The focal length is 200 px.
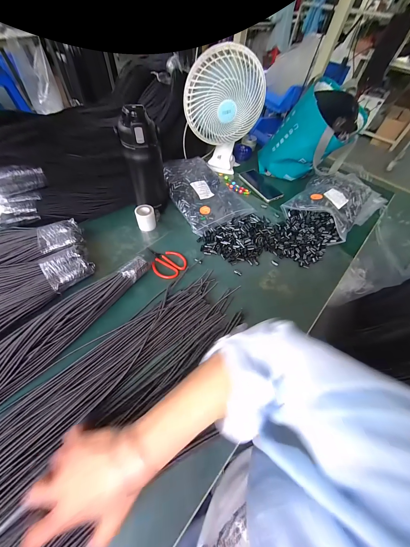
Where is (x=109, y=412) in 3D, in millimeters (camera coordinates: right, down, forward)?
(-147, 216, 308)

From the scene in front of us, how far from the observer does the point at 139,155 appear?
46.0 centimetres

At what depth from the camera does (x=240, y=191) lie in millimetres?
668

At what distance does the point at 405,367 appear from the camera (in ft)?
2.264

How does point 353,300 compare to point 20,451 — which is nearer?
point 20,451

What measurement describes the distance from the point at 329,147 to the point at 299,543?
75.5cm

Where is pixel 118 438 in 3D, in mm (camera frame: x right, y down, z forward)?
(-96, 184, 221)

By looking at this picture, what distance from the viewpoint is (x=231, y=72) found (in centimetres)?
46.2

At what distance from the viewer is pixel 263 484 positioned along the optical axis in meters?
0.227

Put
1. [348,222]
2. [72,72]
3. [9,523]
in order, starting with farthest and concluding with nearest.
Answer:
[72,72] > [348,222] > [9,523]

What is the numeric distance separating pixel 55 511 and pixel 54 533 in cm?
1.7

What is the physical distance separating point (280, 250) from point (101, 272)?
0.448 m

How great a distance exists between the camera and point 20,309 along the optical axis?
1.202 ft

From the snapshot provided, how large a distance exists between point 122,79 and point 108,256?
1.934ft

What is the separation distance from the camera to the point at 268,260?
1.667 feet

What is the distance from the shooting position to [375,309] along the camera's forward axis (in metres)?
1.102

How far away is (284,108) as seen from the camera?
0.730 metres

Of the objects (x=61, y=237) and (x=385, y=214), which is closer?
(x=61, y=237)

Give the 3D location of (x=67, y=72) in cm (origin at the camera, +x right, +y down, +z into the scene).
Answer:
(-99.6, -146.1, 144.4)

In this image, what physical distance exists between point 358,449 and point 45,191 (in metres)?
0.713

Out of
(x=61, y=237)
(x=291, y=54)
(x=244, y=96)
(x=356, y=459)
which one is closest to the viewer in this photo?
(x=356, y=459)

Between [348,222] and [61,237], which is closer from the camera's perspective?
[61,237]

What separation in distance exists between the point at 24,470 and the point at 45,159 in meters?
0.588
